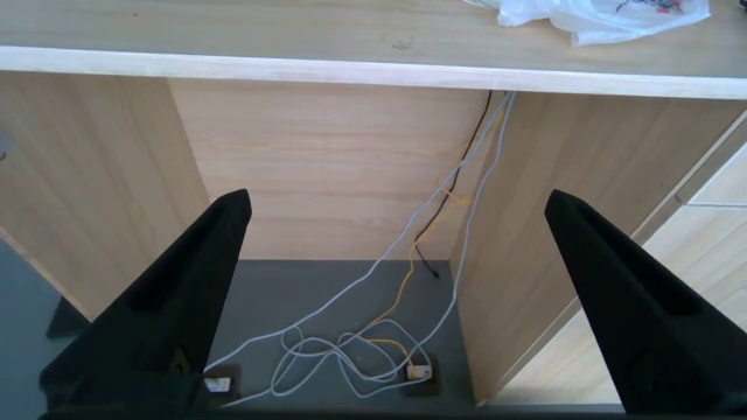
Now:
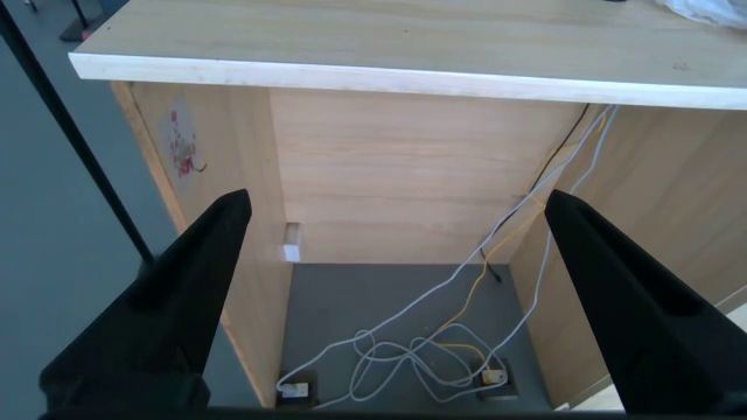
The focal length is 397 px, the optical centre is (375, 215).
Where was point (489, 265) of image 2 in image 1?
[425, 261]
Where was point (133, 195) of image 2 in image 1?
hidden
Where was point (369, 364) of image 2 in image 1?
[294, 359]
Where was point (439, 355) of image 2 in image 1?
[366, 350]
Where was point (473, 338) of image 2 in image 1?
[402, 334]
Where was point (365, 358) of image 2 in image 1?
[291, 353]
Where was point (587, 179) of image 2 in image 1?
[494, 170]
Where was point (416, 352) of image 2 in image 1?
[342, 348]
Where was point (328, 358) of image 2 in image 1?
[253, 352]
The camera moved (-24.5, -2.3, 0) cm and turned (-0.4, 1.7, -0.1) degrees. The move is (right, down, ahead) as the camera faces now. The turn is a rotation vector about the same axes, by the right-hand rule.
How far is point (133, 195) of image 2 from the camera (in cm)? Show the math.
Match in image 1: hidden, so can't triangulate
Depth ≈ 141.4 cm
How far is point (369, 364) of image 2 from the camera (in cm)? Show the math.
Match in image 1: (294, 359)
Lens distortion: small
With the camera's turn undone = (294, 359) rotated by (0.4, -1.7, 0.1) degrees = (282, 357)
Parallax in x = 282 - 369 = -87 px
Pixels from centre = 282 - 375 = -93 px
Depth = (focal length × move right - pixels from centre × move ahead) / parallax = (397 × (-24.5) - (-93) × 0) / (-87) = (-9726.5 - 0) / (-87) = -9726.5 / (-87) = 111.8 cm
